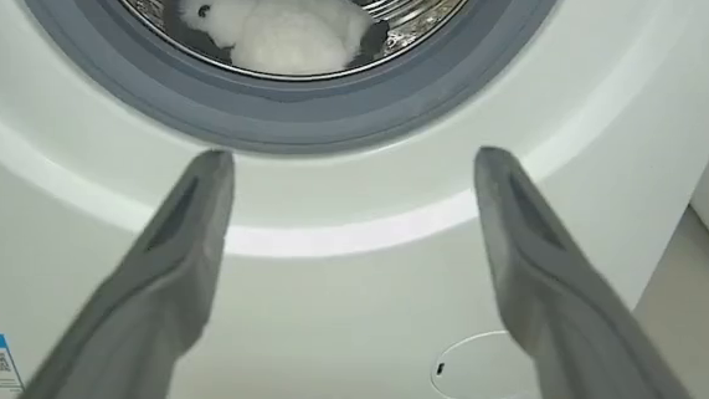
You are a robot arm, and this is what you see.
Input: Need depth of pixel (72, 244) from the camera.
Output: 45.0 cm.
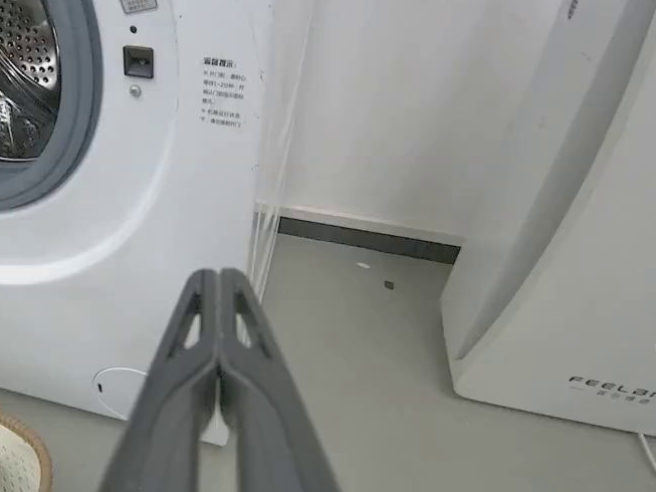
Input: Need depth of pixel (309, 271) from the camera.
Output: 97.5 cm.
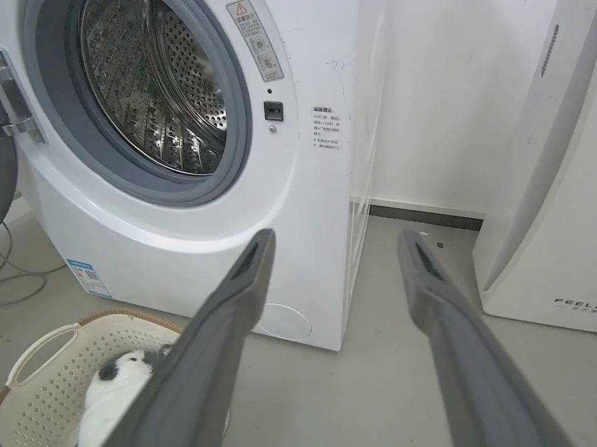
Input: Need depth of pixel (342, 45) from the camera.
Output: 28.9 cm.
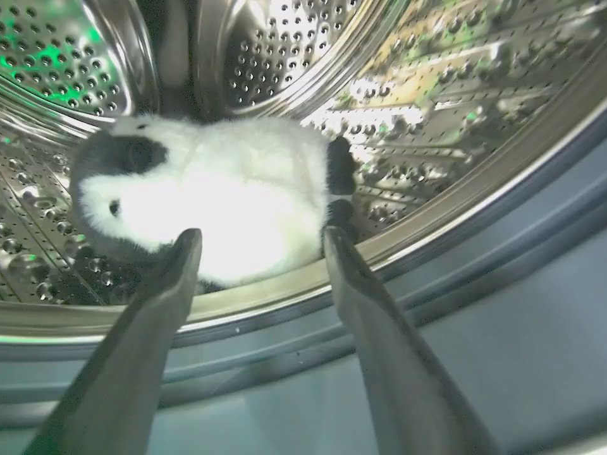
Input: Need depth of pixel (75, 315) from the camera.
Output: 13.6 cm.
